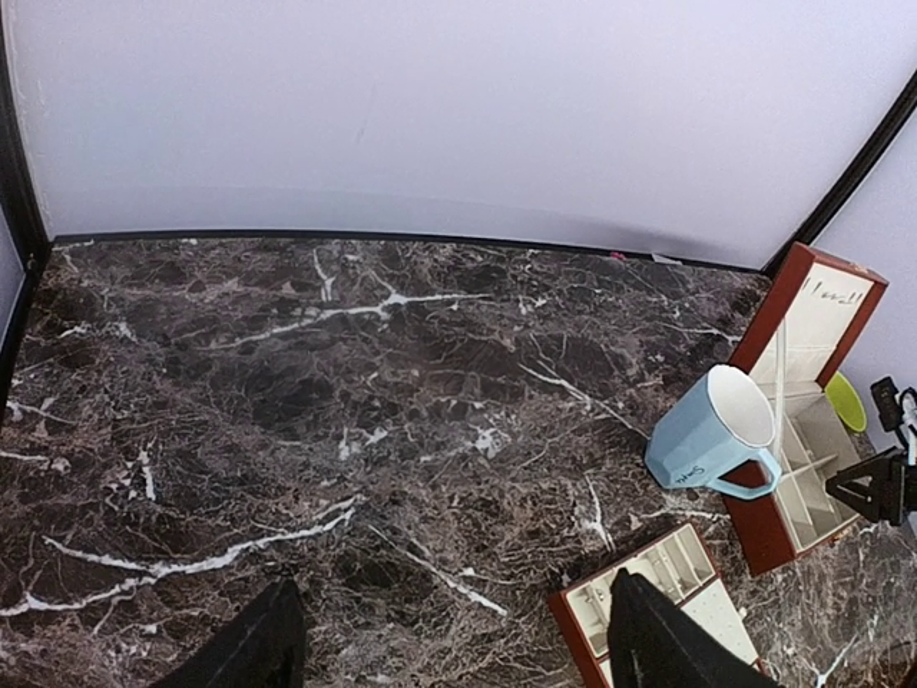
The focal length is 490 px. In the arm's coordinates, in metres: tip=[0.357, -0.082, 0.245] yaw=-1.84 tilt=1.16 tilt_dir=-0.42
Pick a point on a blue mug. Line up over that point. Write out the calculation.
Blue mug: pixel (718, 429)
Where the gripper would land: (340, 665)
Offset right in the picture ≈ 0.259 m
Offset up in the picture ≈ 0.153 m
Picture right, in the arm's axes = (cos(yaw), sin(yaw)) = (cos(-1.84), sin(-1.84)) = (-0.266, -0.964)
Picture up, in the arm's axes = (-sin(yaw), cos(yaw)) = (0.964, -0.266)
Move = offset right × picture right + offset up × picture up = 0.259 × (-0.266, -0.964) + 0.153 × (0.964, -0.266) = (0.079, -0.290) m
New position = tip + move = (0.357, -0.082) + (0.079, -0.290) = (0.436, -0.372) m
Distance to move = √(0.079² + (-0.290)²) = 0.301 m
Already lined up (within 0.02 m)? 0.301 ≥ 0.02, so no
